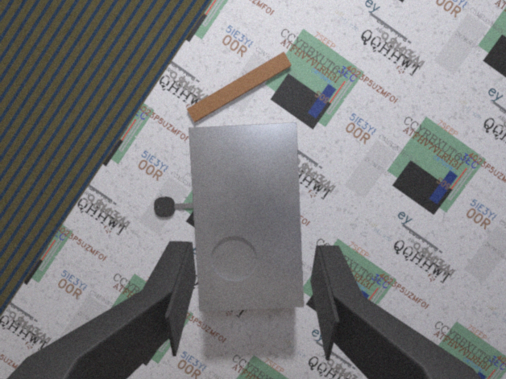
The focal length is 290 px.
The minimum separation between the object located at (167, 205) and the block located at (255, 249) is 1cm.
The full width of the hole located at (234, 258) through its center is 5cm.
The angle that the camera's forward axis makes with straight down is 4 degrees.
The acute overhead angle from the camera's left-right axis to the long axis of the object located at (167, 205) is 3 degrees.
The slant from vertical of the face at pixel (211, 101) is 90 degrees.
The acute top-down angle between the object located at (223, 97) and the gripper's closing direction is 32 degrees.
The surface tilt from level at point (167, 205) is 0 degrees.
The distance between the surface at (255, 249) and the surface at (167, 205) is 13cm.
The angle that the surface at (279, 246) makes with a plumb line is 90 degrees.
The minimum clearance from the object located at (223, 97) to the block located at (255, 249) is 2cm.
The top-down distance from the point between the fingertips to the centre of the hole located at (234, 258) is 5cm.
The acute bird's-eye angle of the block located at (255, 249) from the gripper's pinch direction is 86 degrees.
